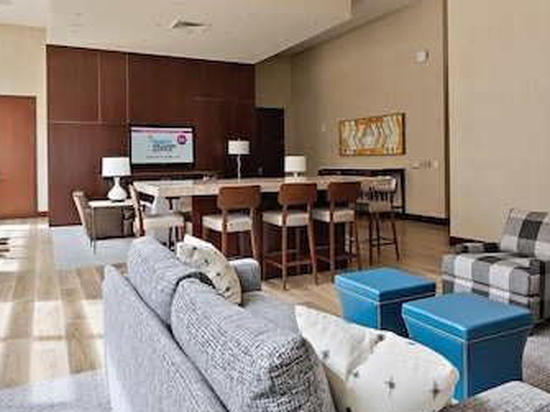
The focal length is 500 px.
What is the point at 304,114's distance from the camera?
40.6 feet

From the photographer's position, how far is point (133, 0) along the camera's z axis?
6417 millimetres

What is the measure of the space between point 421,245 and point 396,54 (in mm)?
4284

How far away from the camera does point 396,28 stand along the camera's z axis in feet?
30.0

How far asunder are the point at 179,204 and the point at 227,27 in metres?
3.02

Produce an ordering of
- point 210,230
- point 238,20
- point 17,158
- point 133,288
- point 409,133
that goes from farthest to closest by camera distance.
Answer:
point 17,158, point 409,133, point 238,20, point 210,230, point 133,288

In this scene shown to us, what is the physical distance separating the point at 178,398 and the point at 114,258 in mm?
5343

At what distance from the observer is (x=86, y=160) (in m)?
9.63

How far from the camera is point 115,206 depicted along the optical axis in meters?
7.43

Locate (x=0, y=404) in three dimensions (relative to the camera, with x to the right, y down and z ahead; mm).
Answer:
(-1372, 989, 2824)

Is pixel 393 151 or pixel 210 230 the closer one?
pixel 210 230

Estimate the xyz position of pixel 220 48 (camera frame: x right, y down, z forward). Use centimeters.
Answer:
(-99, -295, 913)

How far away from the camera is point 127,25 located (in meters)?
7.63

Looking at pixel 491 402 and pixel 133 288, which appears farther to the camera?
pixel 133 288

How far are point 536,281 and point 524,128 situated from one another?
8.57 feet

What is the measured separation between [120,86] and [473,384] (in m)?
8.87

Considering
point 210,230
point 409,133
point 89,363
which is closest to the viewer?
point 89,363

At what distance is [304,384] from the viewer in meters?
1.09

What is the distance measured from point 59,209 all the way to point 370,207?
616 cm

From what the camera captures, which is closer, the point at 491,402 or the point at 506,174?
the point at 491,402

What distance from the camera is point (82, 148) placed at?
957 centimetres

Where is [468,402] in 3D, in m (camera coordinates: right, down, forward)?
(0.49, 0.49, 1.25)

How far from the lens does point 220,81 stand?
10.5 m
